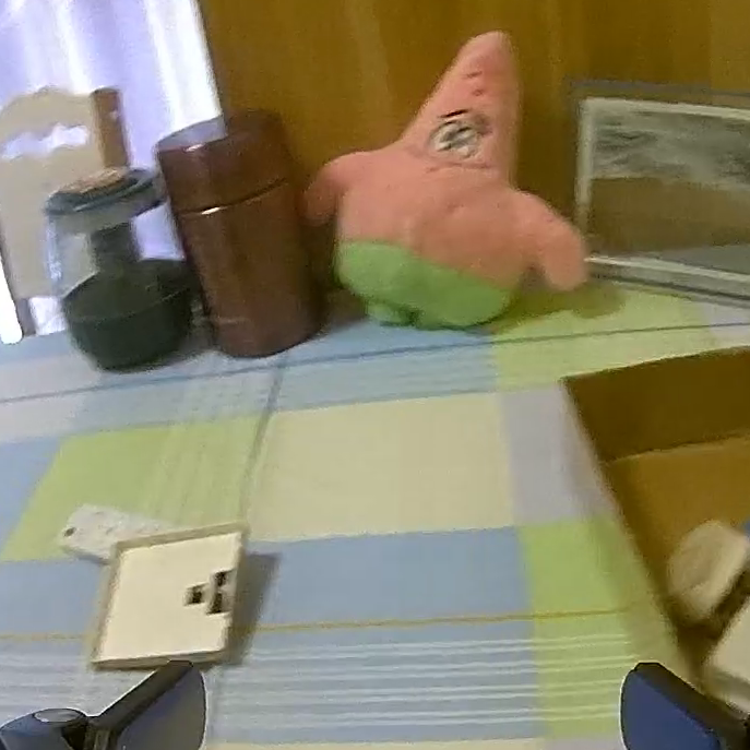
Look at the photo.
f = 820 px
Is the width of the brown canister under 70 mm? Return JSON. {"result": false}
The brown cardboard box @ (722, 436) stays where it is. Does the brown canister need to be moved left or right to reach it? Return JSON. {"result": "right"}
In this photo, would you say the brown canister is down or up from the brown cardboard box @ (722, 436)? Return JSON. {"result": "up"}
